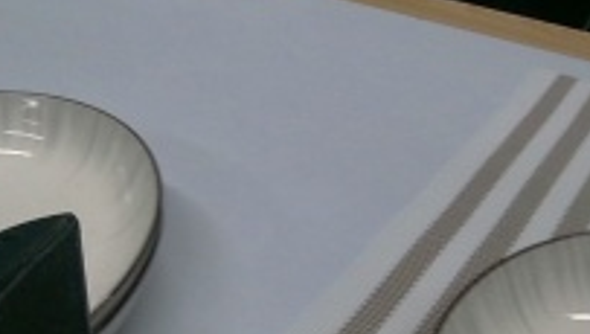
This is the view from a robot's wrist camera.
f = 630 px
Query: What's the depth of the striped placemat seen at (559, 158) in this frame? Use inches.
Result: about 12 inches
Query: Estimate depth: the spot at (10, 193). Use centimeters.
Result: about 27 centimeters
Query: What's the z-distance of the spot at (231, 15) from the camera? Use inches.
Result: about 18 inches
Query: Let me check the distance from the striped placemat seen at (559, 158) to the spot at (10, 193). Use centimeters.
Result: about 26 centimeters
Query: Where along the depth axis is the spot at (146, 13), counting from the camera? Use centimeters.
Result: about 47 centimeters
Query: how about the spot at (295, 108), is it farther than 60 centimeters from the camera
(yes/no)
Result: no
